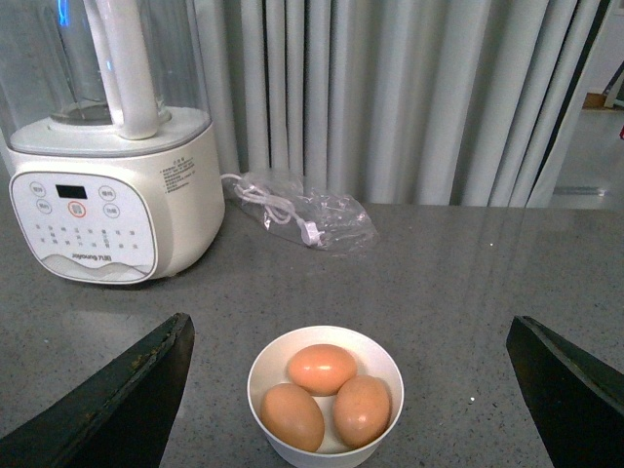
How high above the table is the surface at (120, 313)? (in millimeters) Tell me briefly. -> The surface at (120, 313) is 0 mm above the table.
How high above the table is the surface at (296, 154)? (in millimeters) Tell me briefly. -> Measured up from the table, the surface at (296, 154) is at 81 mm.
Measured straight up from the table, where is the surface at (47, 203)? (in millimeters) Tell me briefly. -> The surface at (47, 203) is 119 mm above the table.
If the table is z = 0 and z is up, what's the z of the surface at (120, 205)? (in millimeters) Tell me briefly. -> Measured up from the table, the surface at (120, 205) is at 121 mm.
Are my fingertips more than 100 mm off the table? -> yes
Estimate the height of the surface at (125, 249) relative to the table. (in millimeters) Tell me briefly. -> Relative to the table, the height of the surface at (125, 249) is 69 mm.
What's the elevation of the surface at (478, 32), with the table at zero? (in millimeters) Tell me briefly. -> The surface at (478, 32) is 267 mm above the table.
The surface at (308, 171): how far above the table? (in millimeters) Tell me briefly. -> The surface at (308, 171) is 51 mm above the table.
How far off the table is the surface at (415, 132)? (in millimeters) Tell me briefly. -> The surface at (415, 132) is 115 mm above the table.
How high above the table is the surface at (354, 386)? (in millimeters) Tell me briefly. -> Measured up from the table, the surface at (354, 386) is at 42 mm.
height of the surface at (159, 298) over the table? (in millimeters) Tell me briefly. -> The surface at (159, 298) is 0 mm above the table.
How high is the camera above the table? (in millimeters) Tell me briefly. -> The camera is 290 mm above the table.
